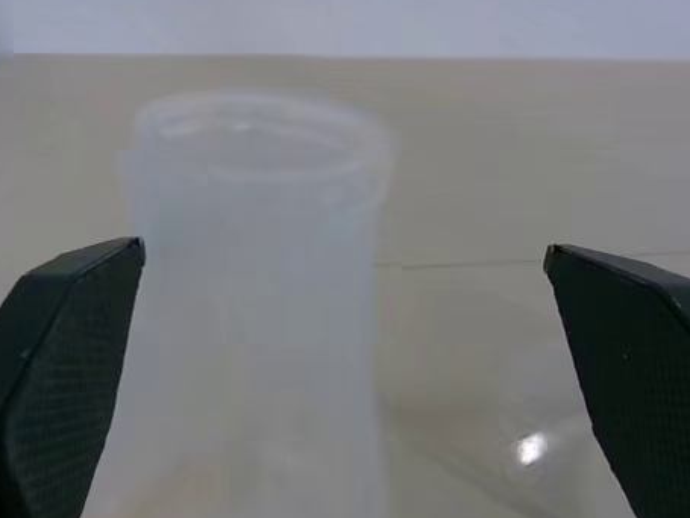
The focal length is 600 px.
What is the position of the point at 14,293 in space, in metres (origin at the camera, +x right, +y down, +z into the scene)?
(-0.039, 0.004, 0.069)

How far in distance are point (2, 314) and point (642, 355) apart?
0.252 ft

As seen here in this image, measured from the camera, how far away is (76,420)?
0.230 ft

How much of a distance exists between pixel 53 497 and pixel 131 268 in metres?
0.04

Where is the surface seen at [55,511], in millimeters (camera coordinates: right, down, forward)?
(-32, 28, 65)

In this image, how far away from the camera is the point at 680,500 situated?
0.234ft

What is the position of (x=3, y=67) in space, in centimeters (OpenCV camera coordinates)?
(-32.4, -18.2, 53.4)

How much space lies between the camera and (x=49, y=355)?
63 mm

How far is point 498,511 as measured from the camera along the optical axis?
187mm

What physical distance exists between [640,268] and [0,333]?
8.0 cm

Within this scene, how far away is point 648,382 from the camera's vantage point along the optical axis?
0.08m

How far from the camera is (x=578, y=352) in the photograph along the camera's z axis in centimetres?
9.5

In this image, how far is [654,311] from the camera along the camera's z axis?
74 millimetres

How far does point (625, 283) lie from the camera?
80mm

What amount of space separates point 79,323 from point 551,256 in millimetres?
75

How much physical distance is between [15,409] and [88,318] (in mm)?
19

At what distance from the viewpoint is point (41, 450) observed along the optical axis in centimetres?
6.1
